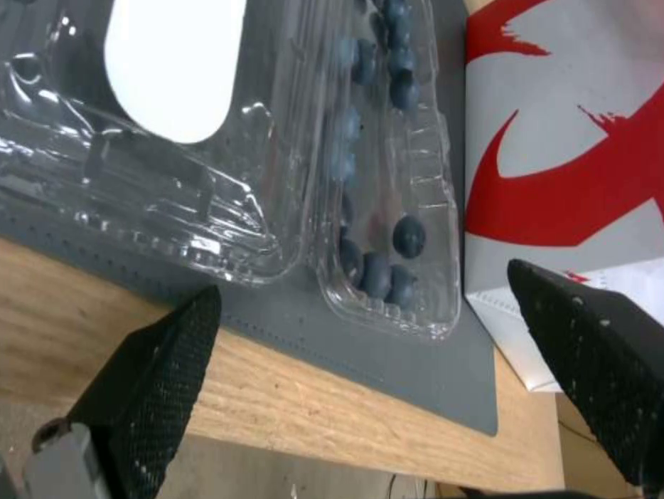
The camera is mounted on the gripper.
Q1. Measure the straight-line distance from the lid located at (134, 129) to pixel (302, 384).
A1. 4 inches

